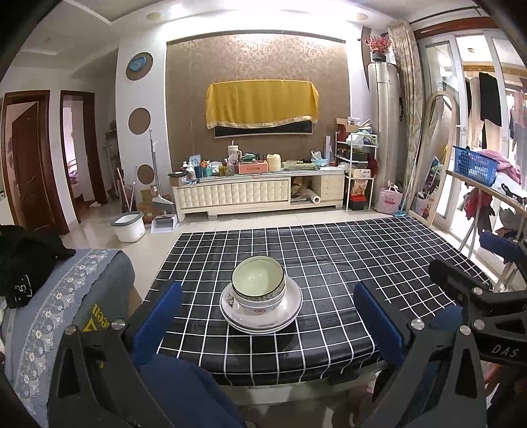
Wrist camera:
object width the bowl located at 259,278 ... 10.7 cm
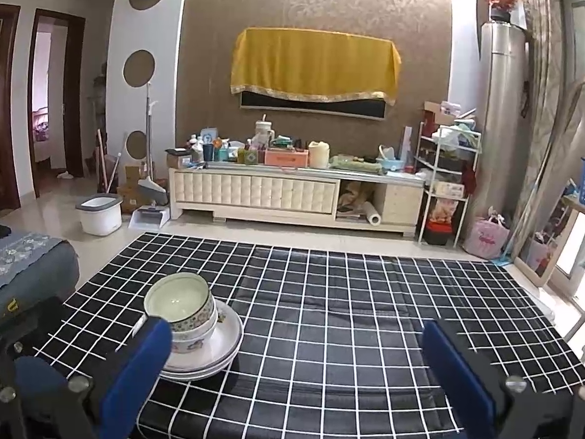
object width the long cream sideboard located at 244,193 ... 38.2 cm
